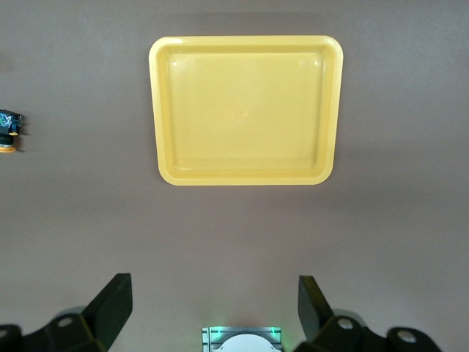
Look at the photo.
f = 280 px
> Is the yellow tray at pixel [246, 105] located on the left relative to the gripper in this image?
nope
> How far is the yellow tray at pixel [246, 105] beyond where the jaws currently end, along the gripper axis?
around 39.1 cm
